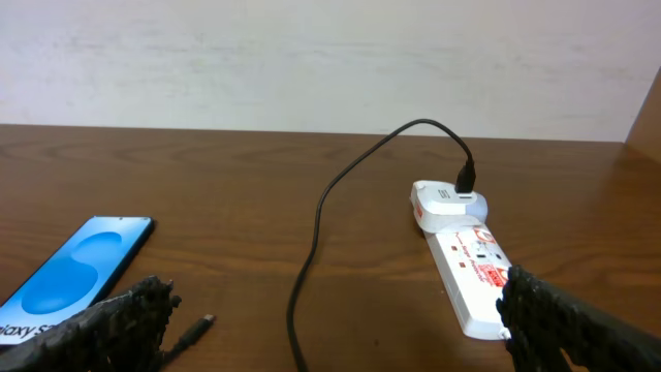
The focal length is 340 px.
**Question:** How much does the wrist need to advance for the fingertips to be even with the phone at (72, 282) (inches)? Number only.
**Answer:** 6.3

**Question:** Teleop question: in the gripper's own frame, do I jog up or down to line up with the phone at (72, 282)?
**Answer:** down

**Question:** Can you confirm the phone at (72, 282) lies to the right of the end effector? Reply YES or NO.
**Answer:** NO

